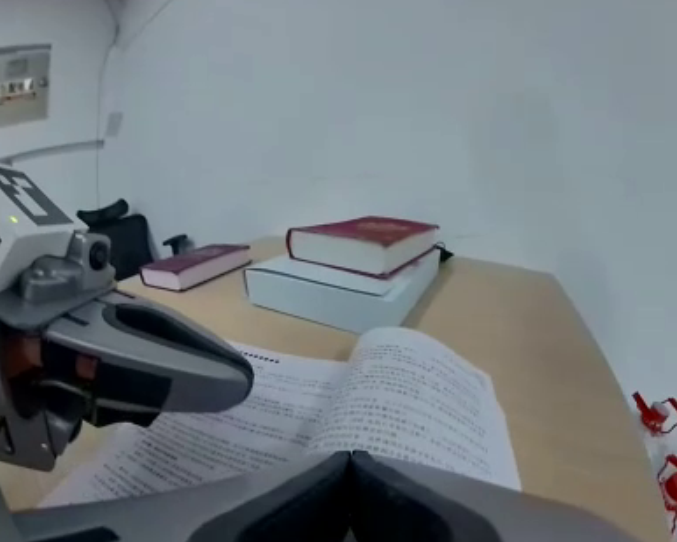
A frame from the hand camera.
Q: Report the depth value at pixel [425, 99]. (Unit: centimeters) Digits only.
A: 66.1
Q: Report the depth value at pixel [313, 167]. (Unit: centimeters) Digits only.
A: 89.0
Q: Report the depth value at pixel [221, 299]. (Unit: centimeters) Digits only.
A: 45.1
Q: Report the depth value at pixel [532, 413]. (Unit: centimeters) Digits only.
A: 18.4
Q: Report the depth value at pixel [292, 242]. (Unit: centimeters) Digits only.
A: 41.5
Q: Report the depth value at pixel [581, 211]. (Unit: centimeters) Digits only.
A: 52.6
